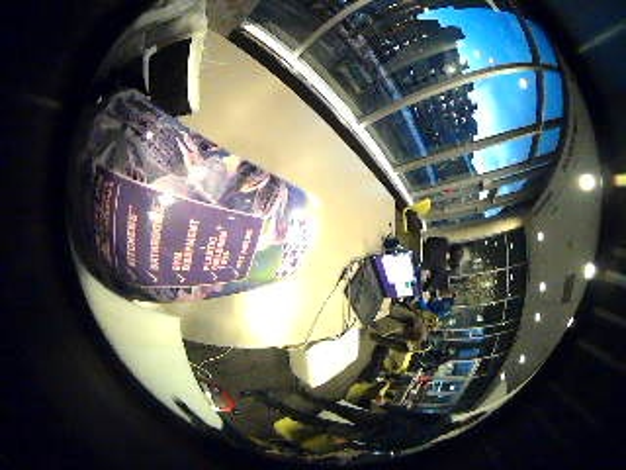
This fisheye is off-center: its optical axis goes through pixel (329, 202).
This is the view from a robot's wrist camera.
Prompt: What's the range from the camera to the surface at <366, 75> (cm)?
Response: The depth is 135.0 centimetres.

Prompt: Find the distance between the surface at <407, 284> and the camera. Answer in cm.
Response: It's about 69.5 centimetres away.

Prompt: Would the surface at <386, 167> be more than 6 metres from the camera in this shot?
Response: No.

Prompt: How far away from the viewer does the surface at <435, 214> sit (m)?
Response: 3.830 metres, roughly.

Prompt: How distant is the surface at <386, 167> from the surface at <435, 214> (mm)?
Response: 2746 millimetres

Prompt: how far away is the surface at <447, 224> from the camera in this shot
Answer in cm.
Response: The camera is 397.2 centimetres from the surface at <447, 224>.

